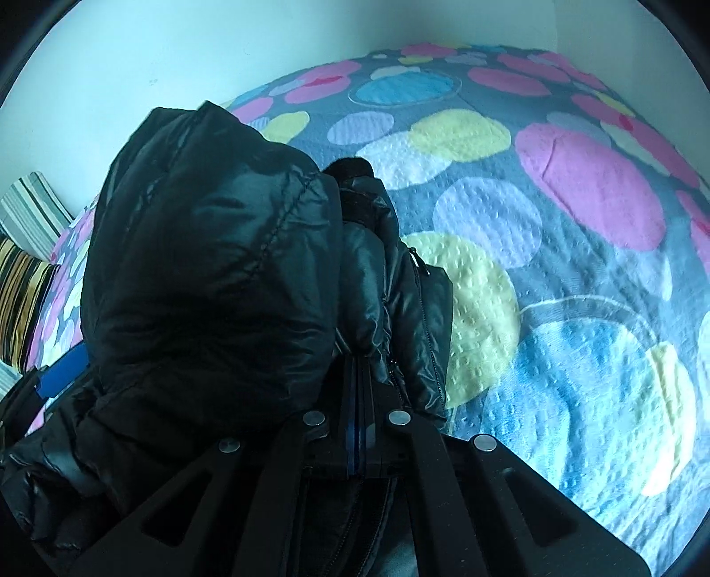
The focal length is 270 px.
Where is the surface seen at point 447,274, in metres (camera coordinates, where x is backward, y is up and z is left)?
(-0.145, 0.013, -0.049)

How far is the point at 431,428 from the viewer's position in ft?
0.229

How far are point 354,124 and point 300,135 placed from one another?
67 millimetres

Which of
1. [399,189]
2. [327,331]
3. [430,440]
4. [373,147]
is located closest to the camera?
[430,440]

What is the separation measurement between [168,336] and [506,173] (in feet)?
0.741

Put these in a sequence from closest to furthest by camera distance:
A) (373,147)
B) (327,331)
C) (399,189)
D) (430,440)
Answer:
(430,440), (327,331), (399,189), (373,147)

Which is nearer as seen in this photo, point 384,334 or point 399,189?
point 384,334

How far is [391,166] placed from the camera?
0.204 m

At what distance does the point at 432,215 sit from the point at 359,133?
0.148 metres

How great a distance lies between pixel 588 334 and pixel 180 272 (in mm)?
174

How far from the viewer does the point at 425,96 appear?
266mm

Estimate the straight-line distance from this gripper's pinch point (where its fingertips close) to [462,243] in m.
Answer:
0.094

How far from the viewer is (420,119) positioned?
235 mm

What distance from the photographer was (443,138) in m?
0.209

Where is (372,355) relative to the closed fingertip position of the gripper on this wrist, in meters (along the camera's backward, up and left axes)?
(0.028, 0.015, -0.004)

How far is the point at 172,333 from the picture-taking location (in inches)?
2.67

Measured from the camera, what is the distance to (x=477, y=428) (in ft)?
0.328

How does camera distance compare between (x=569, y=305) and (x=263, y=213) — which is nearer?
(x=263, y=213)

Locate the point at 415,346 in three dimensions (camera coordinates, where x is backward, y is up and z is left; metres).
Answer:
(-0.106, -0.019, -0.022)

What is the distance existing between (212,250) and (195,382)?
0.040 meters

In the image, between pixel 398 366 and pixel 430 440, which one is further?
pixel 398 366

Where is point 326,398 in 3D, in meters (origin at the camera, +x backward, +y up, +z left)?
(-0.086, -0.033, 0.011)

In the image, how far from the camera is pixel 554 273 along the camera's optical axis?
0.414 ft

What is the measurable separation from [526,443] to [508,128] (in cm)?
26.6

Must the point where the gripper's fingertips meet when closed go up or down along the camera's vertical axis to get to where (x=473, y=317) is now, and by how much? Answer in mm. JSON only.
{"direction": "up", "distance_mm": 26}

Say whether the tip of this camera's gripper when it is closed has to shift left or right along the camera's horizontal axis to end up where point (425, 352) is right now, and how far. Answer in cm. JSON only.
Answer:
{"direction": "right", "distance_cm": 2.5}

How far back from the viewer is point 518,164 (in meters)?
0.173
